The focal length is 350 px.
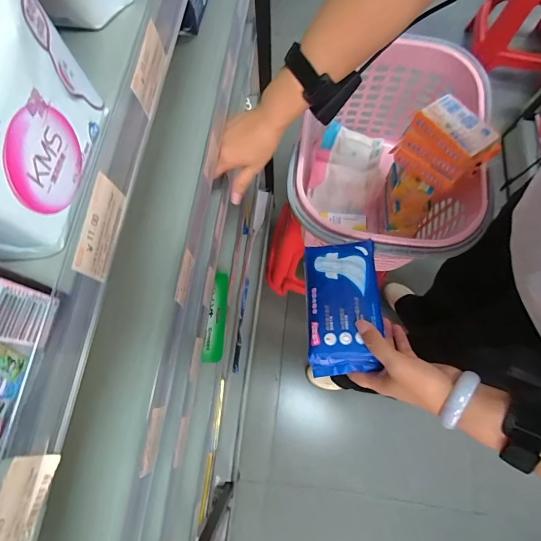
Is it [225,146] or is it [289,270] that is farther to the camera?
[289,270]

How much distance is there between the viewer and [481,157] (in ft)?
1.650

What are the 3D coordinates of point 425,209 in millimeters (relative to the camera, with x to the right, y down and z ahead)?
(294, -117, 667)

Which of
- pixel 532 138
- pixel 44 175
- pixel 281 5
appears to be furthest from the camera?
pixel 281 5

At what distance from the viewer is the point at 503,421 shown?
0.304 metres

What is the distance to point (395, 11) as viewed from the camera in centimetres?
33.5

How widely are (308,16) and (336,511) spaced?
2.295m

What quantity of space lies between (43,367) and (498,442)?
0.350 meters

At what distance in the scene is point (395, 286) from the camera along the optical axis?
117.6 cm

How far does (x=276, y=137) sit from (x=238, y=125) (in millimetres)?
55

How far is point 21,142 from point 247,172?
32.8 cm

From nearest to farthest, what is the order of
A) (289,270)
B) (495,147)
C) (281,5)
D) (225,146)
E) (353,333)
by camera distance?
(353,333) → (225,146) → (495,147) → (289,270) → (281,5)

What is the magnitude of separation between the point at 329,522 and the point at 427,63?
4.121ft

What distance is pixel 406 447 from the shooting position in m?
1.282

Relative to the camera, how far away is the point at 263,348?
3.639ft

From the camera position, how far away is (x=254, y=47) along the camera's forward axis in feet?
2.157

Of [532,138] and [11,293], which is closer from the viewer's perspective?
[11,293]

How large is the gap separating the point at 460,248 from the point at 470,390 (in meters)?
0.248

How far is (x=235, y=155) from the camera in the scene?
0.437m

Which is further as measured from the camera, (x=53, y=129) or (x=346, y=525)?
(x=346, y=525)

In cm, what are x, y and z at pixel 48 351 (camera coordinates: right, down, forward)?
(-10.6, 3.9, 16.3)

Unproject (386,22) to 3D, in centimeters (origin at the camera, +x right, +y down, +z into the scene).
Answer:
(11.5, -24.6, 34.3)

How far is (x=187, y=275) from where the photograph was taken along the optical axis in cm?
35.8
